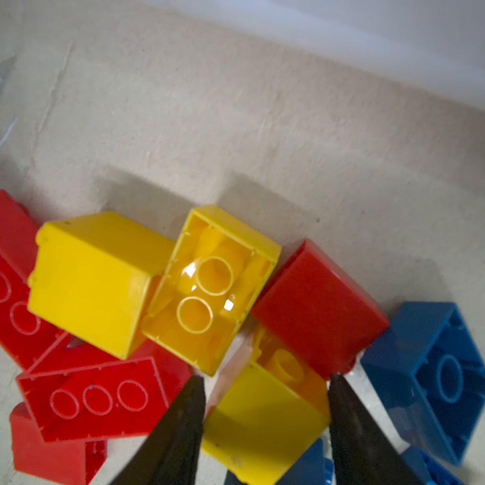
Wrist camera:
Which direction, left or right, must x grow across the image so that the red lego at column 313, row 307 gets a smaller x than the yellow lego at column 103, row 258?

Left

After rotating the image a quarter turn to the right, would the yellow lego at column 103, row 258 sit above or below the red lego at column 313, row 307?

Above

